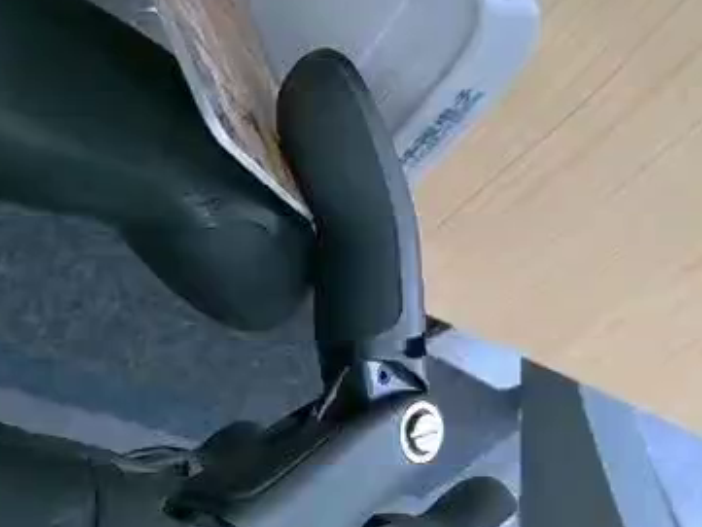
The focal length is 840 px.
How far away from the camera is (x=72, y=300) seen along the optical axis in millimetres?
1305

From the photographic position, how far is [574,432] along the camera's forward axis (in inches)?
52.00

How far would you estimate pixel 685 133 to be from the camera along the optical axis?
22.7cm

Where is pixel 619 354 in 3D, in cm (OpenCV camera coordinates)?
(9.6, 3.3, 29.9)

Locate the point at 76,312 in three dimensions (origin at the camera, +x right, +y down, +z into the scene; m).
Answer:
(-0.430, 0.077, 1.325)

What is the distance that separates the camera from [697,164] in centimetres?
23.7

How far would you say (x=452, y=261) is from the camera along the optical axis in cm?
24.9

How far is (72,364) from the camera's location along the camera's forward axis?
4.627 feet

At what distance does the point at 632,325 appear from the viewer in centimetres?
28.8

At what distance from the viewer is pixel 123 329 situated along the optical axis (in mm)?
1373

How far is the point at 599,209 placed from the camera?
0.243 m

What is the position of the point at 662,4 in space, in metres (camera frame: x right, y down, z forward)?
(0.073, -0.060, 0.196)
